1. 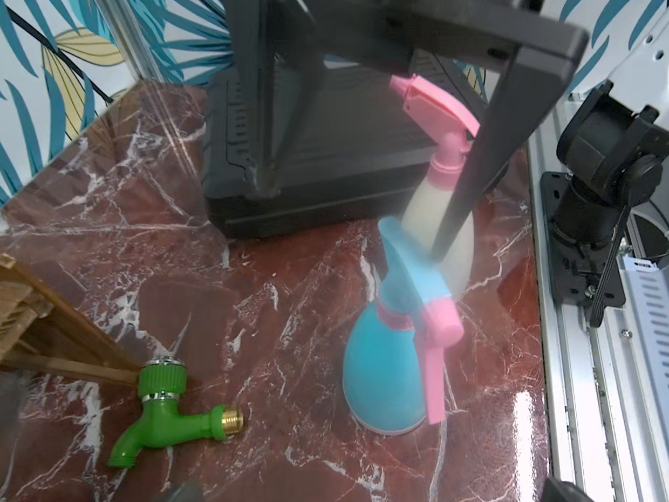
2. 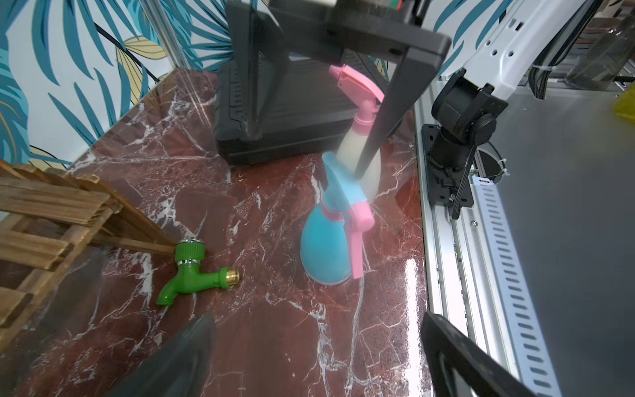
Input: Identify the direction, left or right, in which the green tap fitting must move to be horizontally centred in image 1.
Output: Right.
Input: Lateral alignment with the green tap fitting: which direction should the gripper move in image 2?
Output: Left.
